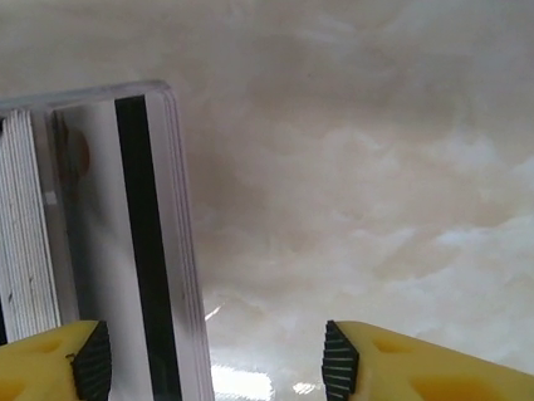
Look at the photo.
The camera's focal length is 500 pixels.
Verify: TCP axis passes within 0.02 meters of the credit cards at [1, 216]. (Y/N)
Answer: N
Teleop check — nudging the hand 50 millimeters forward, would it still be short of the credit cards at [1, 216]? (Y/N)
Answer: N
